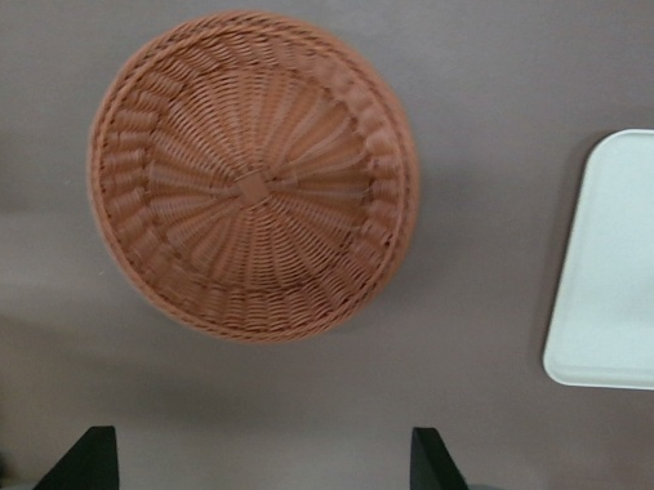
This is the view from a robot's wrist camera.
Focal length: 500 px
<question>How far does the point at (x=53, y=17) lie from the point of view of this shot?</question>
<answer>Around 453 millimetres.</answer>
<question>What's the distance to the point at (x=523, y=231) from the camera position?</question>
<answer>Around 500 millimetres.</answer>
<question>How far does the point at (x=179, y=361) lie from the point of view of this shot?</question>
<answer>Around 555 millimetres.</answer>
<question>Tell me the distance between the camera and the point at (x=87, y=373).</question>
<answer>Around 563 millimetres.</answer>
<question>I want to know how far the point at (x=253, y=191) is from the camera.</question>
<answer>Around 487 millimetres.</answer>
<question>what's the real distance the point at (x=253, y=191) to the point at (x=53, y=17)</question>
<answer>Around 237 millimetres.</answer>
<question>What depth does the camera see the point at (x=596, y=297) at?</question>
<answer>Around 516 millimetres.</answer>
